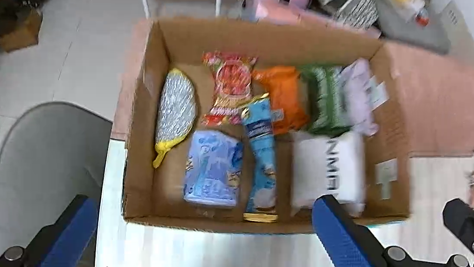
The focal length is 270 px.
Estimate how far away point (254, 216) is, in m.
0.331
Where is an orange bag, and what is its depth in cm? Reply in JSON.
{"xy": [281, 97], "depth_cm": 35.6}
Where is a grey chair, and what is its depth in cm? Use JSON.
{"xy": [44, 171], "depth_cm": 31.2}
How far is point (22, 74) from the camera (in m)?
1.297
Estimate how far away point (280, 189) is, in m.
0.352
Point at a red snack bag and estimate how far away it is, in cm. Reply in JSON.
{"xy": [229, 84], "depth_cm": 36.8}
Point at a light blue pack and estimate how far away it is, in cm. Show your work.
Position in the image: (212, 168)
Endpoints: (209, 205), (218, 131)
Size in pixels = √((218 − 209)² + (205 − 131)²) = 75 px
Physical size ≈ 9.6 cm
Distance from the camera = focal length × physical size / size in pixels = 270 × 9.6 / 75 = 34.6 cm
